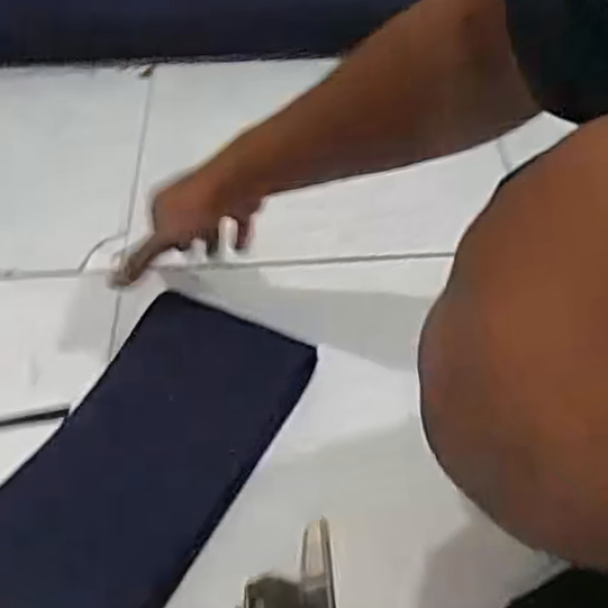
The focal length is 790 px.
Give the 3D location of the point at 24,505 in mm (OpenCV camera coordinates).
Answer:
(-199, 141, 557)

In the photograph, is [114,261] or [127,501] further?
[114,261]

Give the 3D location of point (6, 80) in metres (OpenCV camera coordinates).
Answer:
(-0.409, -0.307, 1.039)

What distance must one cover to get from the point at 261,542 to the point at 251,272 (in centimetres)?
27.6

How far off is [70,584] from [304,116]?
13.78 inches

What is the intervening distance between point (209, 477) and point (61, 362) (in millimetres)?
173

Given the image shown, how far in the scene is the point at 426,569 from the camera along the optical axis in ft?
1.828

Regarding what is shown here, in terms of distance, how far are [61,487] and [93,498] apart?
0.025 metres

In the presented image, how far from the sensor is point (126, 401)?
60.7 centimetres

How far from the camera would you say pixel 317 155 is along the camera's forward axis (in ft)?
1.774

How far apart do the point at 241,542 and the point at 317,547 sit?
0.181 ft

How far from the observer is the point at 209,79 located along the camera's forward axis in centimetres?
104.0

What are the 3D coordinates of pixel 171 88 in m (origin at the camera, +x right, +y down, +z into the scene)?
(-0.180, -0.290, 1.037)

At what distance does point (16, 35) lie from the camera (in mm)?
1348

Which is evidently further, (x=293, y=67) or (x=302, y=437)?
(x=293, y=67)

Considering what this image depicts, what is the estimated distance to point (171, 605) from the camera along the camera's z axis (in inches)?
21.04

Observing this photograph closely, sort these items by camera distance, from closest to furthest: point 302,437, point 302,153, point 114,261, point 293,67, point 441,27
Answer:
point 441,27, point 302,153, point 302,437, point 114,261, point 293,67

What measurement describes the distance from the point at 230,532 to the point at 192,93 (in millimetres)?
663

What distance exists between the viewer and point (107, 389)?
61.2cm

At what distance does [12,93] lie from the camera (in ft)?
3.445

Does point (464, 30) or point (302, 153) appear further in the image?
point (302, 153)

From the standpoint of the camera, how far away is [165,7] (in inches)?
52.48

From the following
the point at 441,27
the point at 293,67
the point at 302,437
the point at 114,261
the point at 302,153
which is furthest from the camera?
the point at 293,67
